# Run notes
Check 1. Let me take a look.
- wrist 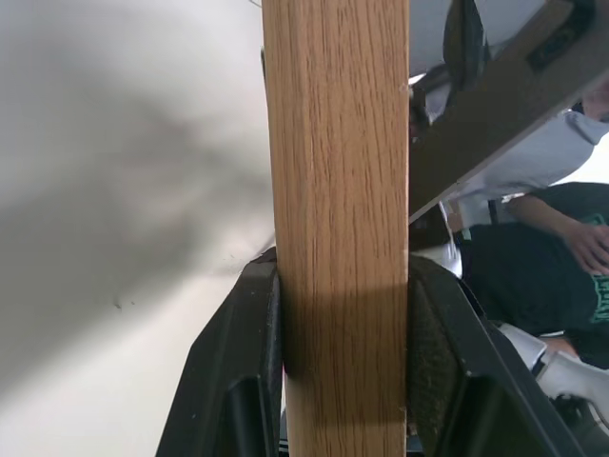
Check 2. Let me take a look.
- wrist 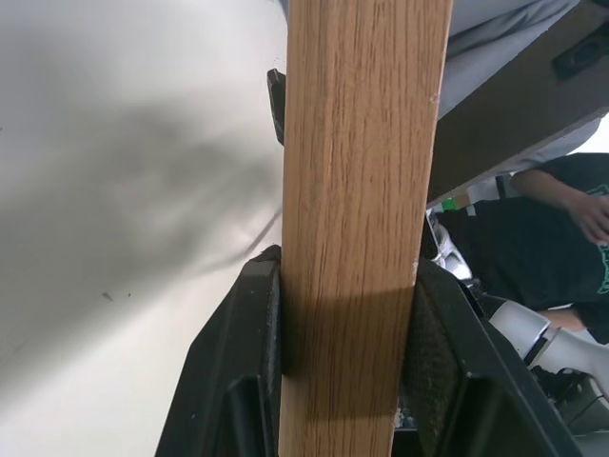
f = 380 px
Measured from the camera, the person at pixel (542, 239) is 92.6 centimetres away.
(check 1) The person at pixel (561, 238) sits 92.5 centimetres from the camera.
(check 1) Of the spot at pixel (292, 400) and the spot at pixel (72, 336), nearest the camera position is the spot at pixel (292, 400).
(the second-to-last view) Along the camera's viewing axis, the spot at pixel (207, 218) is 28.4 centimetres out.
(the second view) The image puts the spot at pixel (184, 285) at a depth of 25.1 centimetres.
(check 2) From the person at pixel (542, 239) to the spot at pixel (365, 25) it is 104.0 centimetres.
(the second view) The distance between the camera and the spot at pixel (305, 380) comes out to 7.9 centimetres.
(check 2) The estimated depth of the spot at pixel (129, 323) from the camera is 20.6 centimetres.
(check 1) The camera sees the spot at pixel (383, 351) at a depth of 7.8 centimetres.
